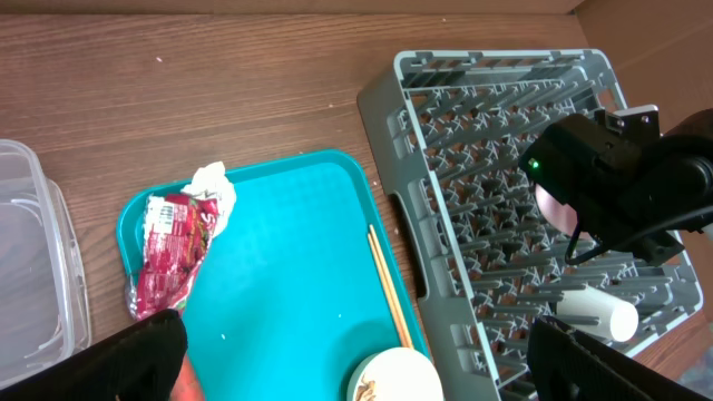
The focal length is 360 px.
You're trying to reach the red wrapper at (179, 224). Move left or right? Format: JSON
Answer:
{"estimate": "left"}
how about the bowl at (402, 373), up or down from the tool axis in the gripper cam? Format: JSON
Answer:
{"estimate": "down"}
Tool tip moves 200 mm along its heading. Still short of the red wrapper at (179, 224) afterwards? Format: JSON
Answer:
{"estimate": true}
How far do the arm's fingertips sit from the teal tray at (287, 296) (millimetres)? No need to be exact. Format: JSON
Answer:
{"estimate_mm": 366}
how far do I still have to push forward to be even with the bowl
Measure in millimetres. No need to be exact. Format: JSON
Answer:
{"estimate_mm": 242}
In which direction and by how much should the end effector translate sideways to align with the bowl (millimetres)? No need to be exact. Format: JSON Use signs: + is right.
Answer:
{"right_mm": 57}
